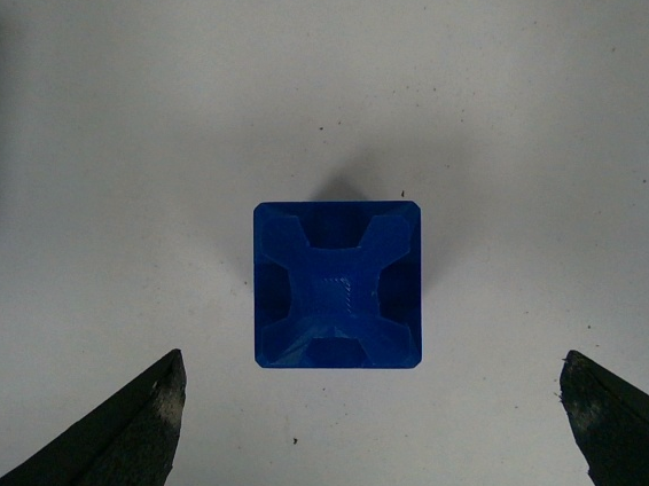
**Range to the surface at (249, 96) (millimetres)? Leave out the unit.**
197

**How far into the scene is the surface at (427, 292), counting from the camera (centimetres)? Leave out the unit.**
19.0

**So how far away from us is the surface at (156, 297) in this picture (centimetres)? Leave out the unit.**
19.6

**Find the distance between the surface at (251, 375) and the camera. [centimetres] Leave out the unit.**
19.3

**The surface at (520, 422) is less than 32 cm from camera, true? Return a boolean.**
True

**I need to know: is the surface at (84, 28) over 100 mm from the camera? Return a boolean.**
True

